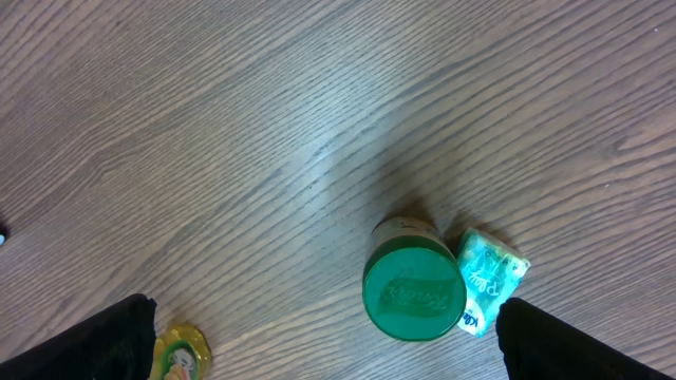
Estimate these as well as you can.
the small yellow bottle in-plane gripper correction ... left: 140 millimeters; down: 200 millimeters
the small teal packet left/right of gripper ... right
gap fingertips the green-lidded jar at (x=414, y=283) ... 132 millimeters
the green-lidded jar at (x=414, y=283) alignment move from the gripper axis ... right: 49 millimeters; down: 72 millimeters
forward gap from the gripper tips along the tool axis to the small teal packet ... 144 millimeters
